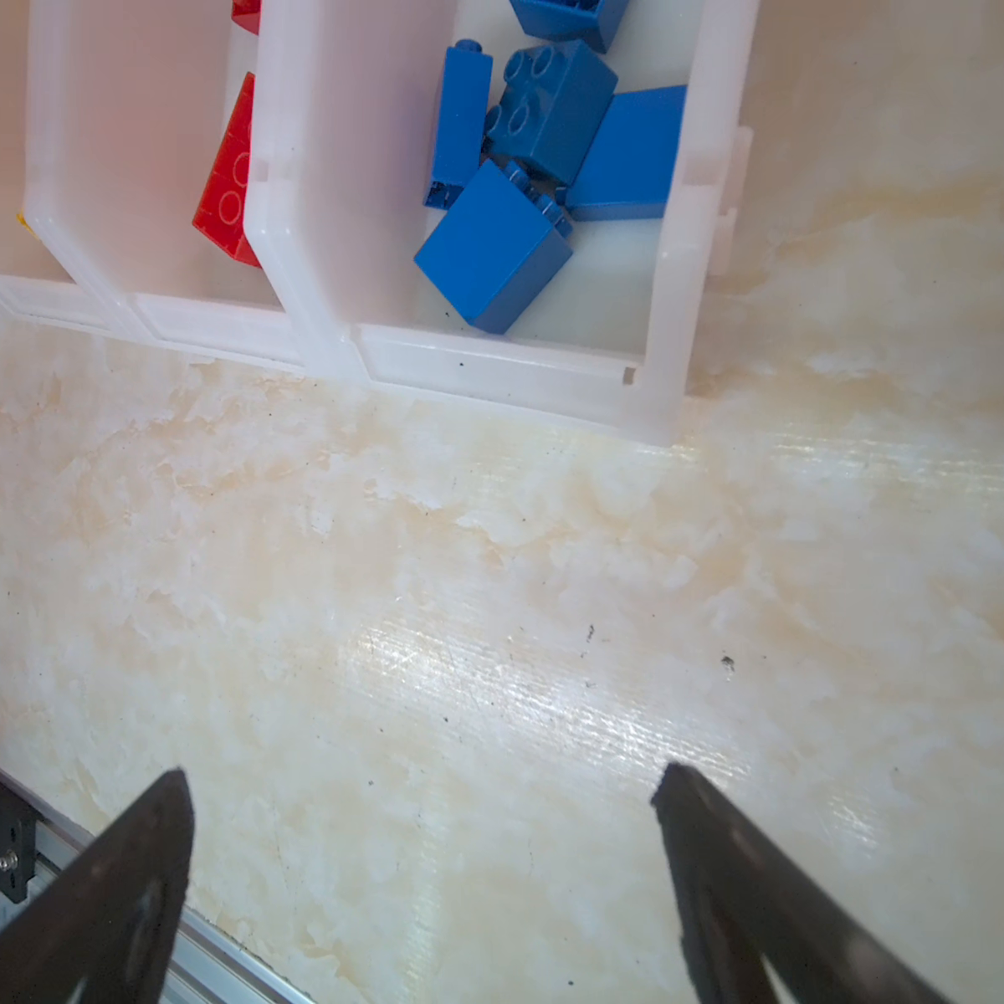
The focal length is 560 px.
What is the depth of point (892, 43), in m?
0.16
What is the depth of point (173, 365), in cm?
30.7
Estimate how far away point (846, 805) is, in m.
0.18
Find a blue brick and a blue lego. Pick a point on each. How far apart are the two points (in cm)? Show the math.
Blue brick: pixel (543, 123), depth ≈ 17.0 cm
Blue lego: pixel (493, 256), depth ≈ 18.2 cm
Difference across the image ≈ 3.6 cm
Depth difference = 18.2 - 17.0 = 1.2 cm
Distance = √(difference across the image² + depth difference²) = √(3.6² + 1.2²) = 3.8 cm
